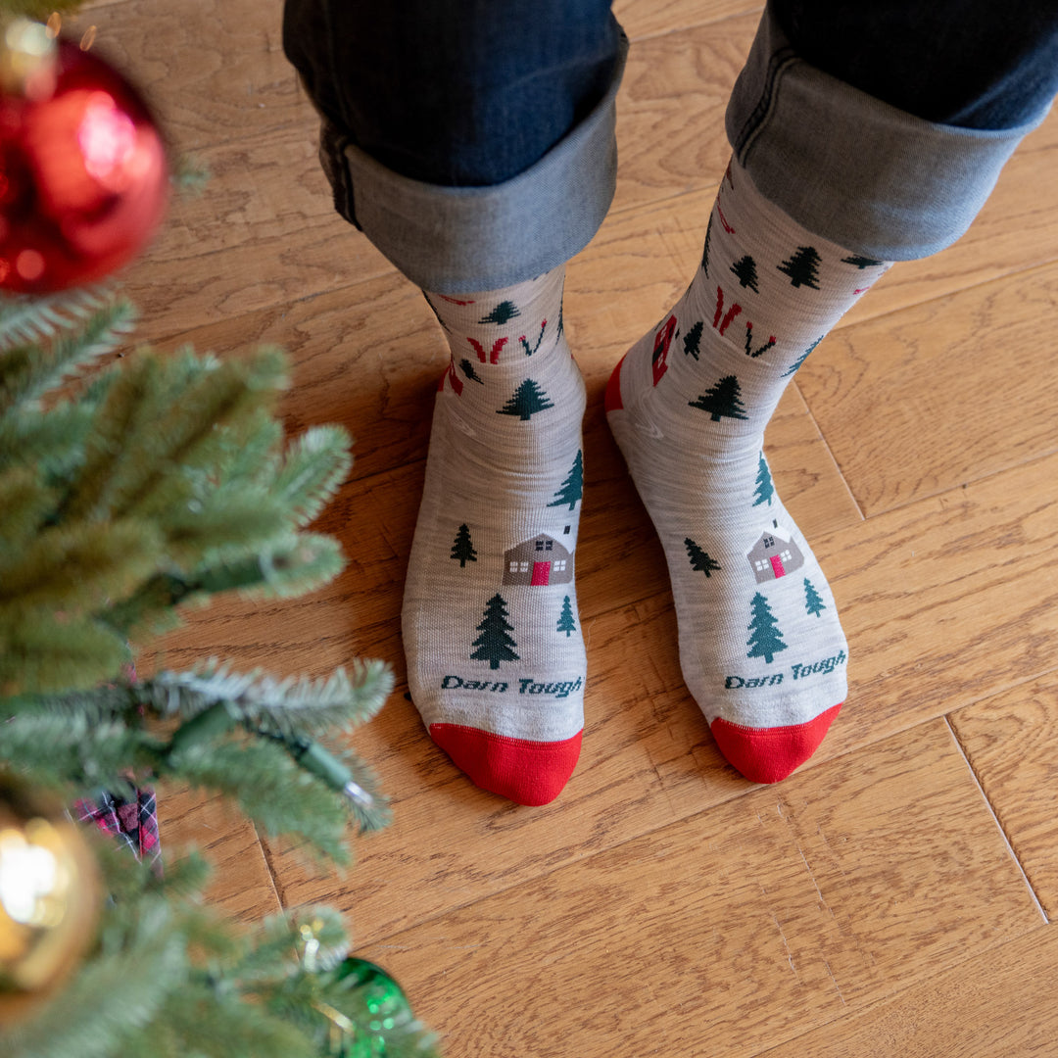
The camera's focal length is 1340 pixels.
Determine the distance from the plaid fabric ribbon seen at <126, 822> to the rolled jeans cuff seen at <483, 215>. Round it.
37 cm
